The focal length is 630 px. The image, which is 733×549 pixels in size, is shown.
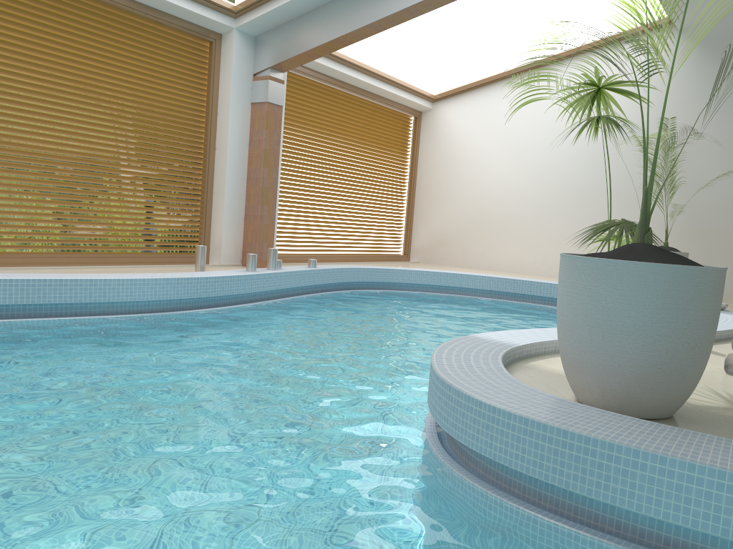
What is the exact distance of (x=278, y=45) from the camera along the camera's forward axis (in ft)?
26.9

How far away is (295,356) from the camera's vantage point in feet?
14.6

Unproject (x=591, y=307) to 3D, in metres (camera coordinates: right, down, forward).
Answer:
(0.90, 0.13, 2.55)

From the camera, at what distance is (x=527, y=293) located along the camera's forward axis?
9.08 meters

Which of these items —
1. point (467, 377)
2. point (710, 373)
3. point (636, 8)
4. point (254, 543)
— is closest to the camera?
point (254, 543)

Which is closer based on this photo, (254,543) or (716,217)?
(254,543)

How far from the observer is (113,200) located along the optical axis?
7.47 m

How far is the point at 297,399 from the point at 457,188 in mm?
9418

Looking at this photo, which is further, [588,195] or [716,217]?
[588,195]

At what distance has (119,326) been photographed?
199 inches

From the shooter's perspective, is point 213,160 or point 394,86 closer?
point 213,160

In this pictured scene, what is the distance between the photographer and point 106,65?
724 centimetres

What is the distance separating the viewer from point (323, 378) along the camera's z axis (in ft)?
12.8

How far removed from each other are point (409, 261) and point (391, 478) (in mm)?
10078

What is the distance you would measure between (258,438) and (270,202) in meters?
6.10

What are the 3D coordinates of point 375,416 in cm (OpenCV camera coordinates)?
(5, 72, 321)

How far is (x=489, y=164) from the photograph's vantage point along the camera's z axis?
11.9 m

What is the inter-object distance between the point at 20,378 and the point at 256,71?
236 inches

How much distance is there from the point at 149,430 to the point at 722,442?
2221mm

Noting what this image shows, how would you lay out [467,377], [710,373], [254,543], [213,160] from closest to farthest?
1. [254,543]
2. [467,377]
3. [710,373]
4. [213,160]

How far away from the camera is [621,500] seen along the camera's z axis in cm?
202

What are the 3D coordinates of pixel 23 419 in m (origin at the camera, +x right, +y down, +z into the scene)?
(-1.50, 0.64, 2.77)

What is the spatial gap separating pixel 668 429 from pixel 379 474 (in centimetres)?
106
